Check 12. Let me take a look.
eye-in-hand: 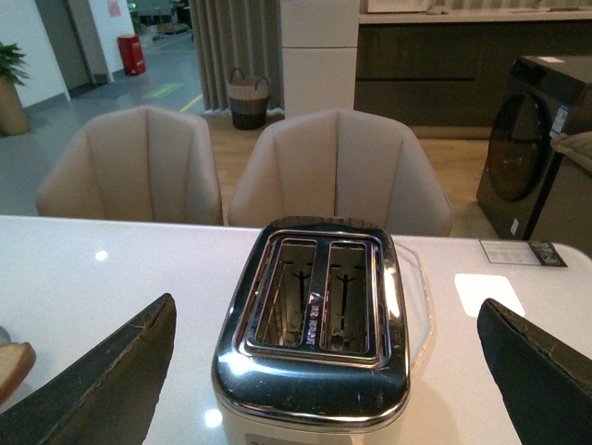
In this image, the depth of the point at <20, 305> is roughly 58 centimetres.
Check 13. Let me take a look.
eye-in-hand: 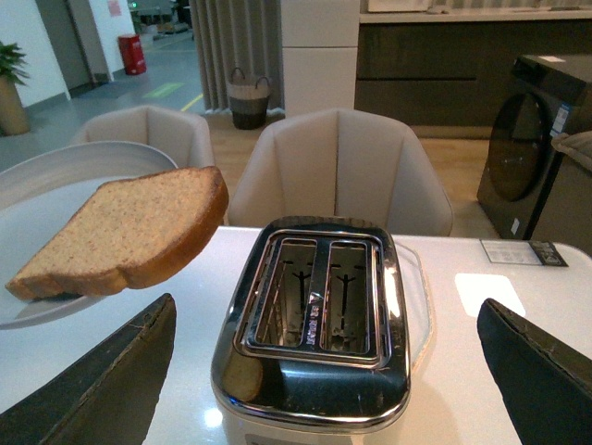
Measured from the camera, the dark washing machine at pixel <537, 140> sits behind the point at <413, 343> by 117 centimetres.
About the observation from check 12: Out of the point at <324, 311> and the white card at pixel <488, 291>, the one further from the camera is the white card at pixel <488, 291>.
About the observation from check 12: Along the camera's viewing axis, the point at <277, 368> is 27 centimetres out.
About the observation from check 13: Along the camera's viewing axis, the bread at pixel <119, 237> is 24 centimetres out.
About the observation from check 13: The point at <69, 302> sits 23 centimetres from the camera.
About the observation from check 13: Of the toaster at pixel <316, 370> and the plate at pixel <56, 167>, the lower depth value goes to the toaster.
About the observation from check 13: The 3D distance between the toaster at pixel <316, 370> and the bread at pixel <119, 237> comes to 16 centimetres.
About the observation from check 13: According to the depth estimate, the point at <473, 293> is 60 centimetres from the camera.
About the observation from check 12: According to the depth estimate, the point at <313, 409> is 25 centimetres from the camera.
